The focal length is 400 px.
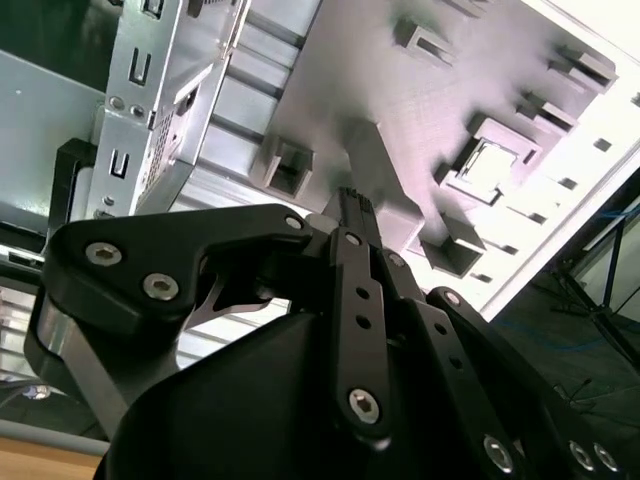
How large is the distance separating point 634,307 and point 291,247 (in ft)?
5.82

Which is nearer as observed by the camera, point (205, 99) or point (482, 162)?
point (205, 99)

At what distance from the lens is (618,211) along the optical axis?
1125mm

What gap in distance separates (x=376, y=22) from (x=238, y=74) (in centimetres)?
10.6

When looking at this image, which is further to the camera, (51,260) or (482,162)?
(482,162)

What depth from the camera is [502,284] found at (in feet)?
1.36

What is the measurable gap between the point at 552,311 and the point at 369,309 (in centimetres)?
180.4

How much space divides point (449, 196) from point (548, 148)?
0.09m

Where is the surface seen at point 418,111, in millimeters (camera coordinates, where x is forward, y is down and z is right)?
(307, -98, 77)

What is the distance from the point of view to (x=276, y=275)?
0.11m

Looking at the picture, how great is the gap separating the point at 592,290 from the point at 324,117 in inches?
56.85

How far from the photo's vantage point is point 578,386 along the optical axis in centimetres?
190.1

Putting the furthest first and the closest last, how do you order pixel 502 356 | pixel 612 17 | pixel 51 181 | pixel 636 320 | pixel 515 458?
pixel 636 320, pixel 612 17, pixel 51 181, pixel 502 356, pixel 515 458

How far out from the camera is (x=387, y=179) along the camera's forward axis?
0.718 ft

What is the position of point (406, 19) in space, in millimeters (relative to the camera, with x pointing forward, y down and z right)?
(271, -151, 60)

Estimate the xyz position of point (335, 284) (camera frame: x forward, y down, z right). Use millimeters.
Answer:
(94, 11, 4)

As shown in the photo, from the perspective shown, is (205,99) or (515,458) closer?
(515,458)

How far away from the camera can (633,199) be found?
42.01 inches

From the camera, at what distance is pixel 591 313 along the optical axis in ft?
3.72

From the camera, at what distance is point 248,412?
6.2 cm

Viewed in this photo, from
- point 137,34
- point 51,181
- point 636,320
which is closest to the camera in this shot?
point 137,34

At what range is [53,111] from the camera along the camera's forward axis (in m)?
0.15

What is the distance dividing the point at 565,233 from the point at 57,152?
16.20 inches
